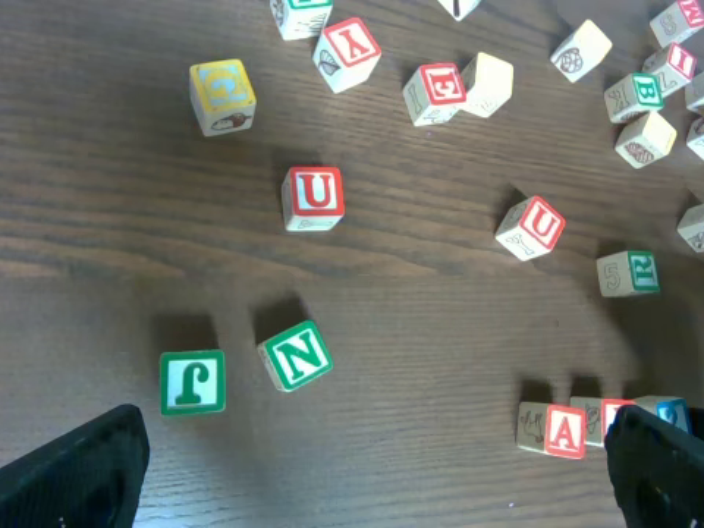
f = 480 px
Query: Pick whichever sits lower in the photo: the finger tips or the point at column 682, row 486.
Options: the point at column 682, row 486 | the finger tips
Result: the point at column 682, row 486
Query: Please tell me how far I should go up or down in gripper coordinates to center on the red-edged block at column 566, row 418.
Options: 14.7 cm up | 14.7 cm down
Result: 14.7 cm down
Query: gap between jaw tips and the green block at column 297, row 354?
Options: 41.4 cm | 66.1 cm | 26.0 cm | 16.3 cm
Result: 16.3 cm
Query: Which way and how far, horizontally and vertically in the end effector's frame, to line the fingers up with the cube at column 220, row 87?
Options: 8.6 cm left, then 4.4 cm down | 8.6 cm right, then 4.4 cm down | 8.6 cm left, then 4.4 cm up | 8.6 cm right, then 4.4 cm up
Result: 8.6 cm left, then 4.4 cm up
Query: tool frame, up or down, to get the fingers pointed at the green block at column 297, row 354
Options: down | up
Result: down
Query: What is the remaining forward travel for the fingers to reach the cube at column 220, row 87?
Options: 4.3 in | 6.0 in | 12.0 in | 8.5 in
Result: 8.5 in
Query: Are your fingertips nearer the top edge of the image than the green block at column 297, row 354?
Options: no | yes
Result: no
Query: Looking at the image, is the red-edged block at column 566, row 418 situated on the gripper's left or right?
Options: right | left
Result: right
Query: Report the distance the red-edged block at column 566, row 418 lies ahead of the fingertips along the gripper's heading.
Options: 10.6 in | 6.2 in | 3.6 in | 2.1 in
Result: 6.2 in
